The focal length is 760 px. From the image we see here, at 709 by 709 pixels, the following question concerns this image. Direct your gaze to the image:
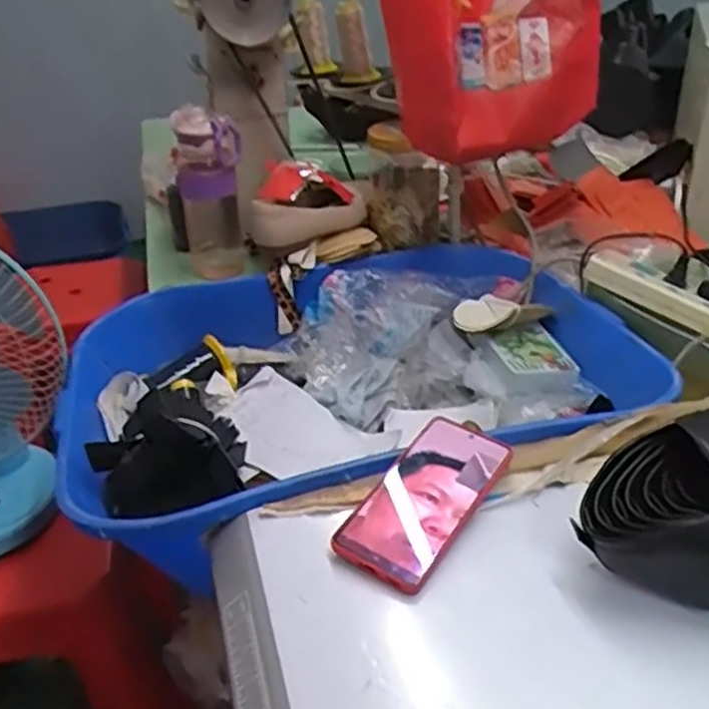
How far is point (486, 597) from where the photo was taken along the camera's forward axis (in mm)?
552

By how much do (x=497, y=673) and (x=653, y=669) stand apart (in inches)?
4.06

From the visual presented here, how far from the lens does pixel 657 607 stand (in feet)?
1.767

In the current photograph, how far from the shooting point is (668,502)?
53.0 cm

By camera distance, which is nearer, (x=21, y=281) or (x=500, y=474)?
(x=500, y=474)

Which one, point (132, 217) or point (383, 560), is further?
point (132, 217)

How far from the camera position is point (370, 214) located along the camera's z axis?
1.112 meters

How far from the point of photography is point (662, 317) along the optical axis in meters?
0.908

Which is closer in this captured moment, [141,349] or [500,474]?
[500,474]

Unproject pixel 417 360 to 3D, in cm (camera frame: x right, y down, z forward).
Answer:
(8.1, 0.8, 98.3)

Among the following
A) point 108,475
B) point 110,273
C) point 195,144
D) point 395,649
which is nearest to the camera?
point 395,649

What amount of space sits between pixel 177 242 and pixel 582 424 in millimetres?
724

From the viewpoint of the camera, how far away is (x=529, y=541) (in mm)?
597

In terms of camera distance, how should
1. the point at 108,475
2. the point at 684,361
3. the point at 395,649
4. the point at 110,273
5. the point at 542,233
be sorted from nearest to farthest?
the point at 395,649 < the point at 108,475 < the point at 684,361 < the point at 542,233 < the point at 110,273

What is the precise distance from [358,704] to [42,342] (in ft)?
1.893

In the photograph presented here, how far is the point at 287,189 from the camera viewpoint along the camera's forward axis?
1.121m

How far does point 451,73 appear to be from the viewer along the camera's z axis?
0.882 meters

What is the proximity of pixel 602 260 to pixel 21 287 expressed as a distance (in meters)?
0.665

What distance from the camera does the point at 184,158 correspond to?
100.2cm

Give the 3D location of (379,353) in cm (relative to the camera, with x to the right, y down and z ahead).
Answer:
(3.4, -0.1, 103.4)

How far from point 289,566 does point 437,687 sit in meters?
0.144

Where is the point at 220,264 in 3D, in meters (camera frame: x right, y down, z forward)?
(-0.199, -0.134, 1.132)

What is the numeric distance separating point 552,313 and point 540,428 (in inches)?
12.64
